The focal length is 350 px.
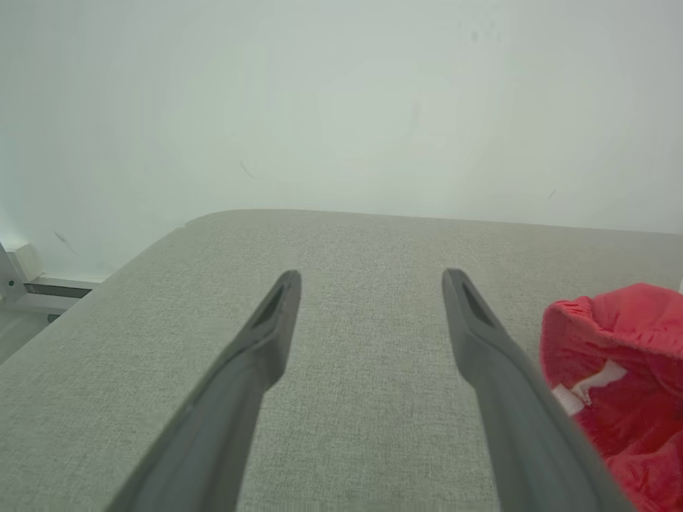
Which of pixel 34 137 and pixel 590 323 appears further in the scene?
pixel 34 137

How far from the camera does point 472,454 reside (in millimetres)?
191

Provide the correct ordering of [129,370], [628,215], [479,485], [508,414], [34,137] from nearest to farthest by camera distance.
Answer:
1. [508,414]
2. [479,485]
3. [129,370]
4. [628,215]
5. [34,137]

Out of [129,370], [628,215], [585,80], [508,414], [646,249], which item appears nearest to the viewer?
[508,414]

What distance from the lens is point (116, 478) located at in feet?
0.626

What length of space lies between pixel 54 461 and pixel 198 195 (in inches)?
22.96

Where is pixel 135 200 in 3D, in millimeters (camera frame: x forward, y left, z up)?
(742, 424, 115)

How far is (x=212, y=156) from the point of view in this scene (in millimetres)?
678

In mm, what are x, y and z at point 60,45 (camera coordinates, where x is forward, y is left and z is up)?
(625, 493, 370)

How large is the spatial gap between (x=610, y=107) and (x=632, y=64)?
0.069 meters

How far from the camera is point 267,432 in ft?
0.688

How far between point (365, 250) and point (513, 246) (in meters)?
0.177

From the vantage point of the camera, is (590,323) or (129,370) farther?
(129,370)

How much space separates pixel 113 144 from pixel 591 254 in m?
0.823

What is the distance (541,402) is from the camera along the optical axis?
61 mm

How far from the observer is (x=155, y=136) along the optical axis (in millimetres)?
674

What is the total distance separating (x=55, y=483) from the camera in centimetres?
18.9

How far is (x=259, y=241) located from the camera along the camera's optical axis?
0.429 m

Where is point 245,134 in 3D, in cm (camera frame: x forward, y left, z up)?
(65.2, 17.4, 22.3)

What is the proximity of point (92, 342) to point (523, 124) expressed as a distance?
668mm

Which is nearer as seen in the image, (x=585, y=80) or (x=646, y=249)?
(x=646, y=249)

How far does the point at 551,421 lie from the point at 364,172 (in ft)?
2.055

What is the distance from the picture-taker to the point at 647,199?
0.598 metres
